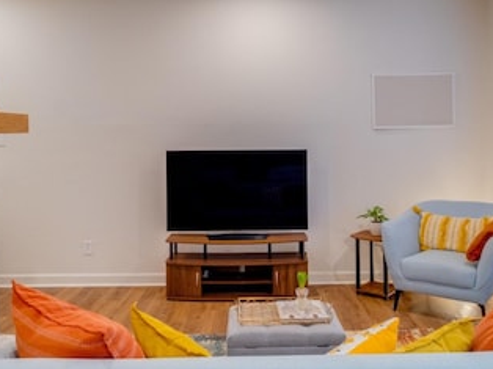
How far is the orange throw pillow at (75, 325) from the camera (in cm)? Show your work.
Edge pixels: (16, 349), (142, 349)
Real span ~ 38.2 cm
Span in the image = 142 - 16 = 126 px
Focal length ~ 520 px
Depth = focal length * real span / span in the image = 520 * 38.2 / 126 = 157.7 cm
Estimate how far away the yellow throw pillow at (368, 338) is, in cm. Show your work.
Edge pixels: (329, 353), (399, 323)
Real span ~ 24.4 cm
Span in the image = sqrt((399 - 329)**2 + (353 - 323)**2) = 76 px
Depth = focal length * real span / span in the image = 520 * 24.4 / 76 = 166.9 cm
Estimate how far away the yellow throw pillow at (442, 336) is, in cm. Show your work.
Edge pixels: (396, 349), (471, 347)
Real span ~ 23.0 cm
Span in the image = sqrt((471 - 396)**2 + (349 - 347)**2) = 75 px
Depth = focal length * real span / span in the image = 520 * 23.0 / 75 = 159.5 cm
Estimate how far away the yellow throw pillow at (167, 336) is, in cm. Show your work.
Edge pixels: (130, 310), (211, 355)
Real span ~ 29.7 cm
Span in the image = sqrt((211 - 130)**2 + (355 - 310)**2) = 93 px
Depth = focal length * real span / span in the image = 520 * 29.7 / 93 = 166.1 cm
